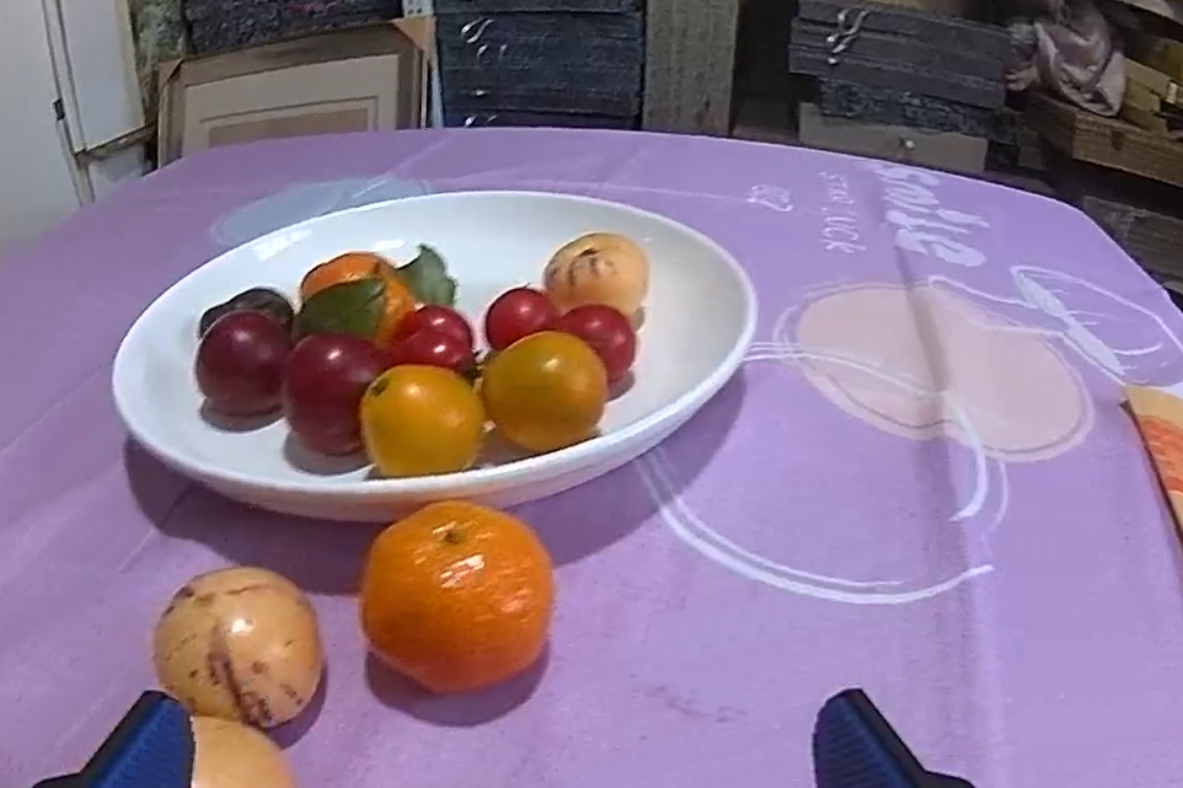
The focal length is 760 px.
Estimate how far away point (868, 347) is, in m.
0.316
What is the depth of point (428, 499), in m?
0.199
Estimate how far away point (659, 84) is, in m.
1.221
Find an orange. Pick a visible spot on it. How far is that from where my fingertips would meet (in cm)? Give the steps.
Where the fingertips would meet: pixel (508, 698), depth ≈ 12.9 cm
Orange: pixel (454, 580), depth ≈ 16.9 cm
Forward = object depth - fingertip depth = 16.9 - 12.9 = 4.0 cm
Right of the fingertips ≈ -1.2 cm
Down from the fingertips ≈ -1.6 cm
Total distance = sqrt(forward^2 + right^2 + down^2) = sqrt(4.0^2 + (-1.2)^2 + (-1.6)^2) = 4.5 cm
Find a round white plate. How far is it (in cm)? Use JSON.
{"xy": [496, 242], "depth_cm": 38.2}
